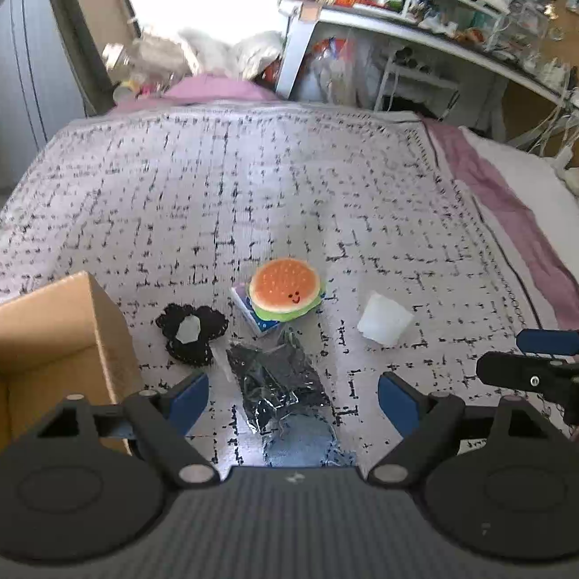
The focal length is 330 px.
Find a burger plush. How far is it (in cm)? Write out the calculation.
Location: (284, 288)
Edges: (250, 299), (320, 278)
Size in pixels = sqrt((320 - 250)^2 + (299 - 278)^2) = 73 px
True size: about 6.0 cm
Depth = focal length * true size / size in pixels = 330 * 6.0 / 73 = 27.1 cm
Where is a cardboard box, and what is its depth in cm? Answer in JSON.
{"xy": [49, 344], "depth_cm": 23.1}
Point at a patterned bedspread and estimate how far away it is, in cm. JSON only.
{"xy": [170, 204], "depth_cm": 39.2}
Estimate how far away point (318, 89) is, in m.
0.906
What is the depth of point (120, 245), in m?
0.344
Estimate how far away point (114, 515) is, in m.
0.043
